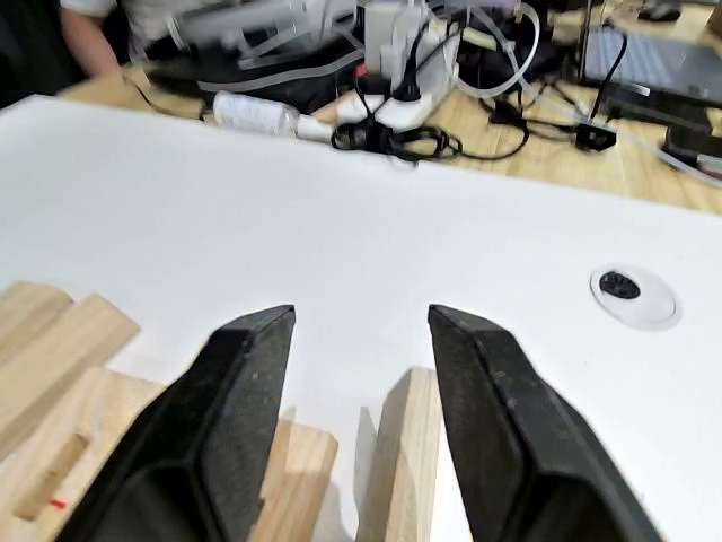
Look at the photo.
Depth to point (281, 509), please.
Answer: approximately 14.2 cm
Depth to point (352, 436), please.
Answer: approximately 18.4 cm
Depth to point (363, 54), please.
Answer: approximately 52.0 cm
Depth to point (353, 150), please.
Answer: approximately 37.3 cm
